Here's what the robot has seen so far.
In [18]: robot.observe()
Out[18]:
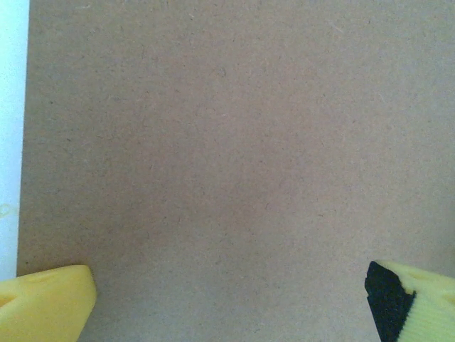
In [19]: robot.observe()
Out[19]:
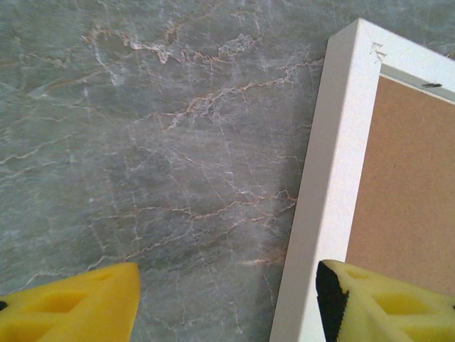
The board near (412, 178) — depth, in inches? Estimated at 6.7 inches.
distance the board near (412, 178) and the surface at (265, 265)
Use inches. Around 4.1 inches, point to point.
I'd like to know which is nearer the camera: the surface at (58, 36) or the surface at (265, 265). The surface at (58, 36), I think.
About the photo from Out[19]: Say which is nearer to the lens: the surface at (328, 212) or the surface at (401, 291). Closer: the surface at (401, 291)
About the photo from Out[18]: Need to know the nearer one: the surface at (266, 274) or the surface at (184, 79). That's the surface at (184, 79).
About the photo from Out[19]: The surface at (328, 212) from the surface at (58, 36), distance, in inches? It comes to 5.9 inches.
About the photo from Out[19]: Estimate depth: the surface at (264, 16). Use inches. Depth: 5.9 inches.
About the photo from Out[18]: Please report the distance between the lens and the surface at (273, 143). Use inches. It's roughly 4.7 inches from the lens.
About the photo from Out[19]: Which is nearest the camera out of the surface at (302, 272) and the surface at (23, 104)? It's the surface at (23, 104).
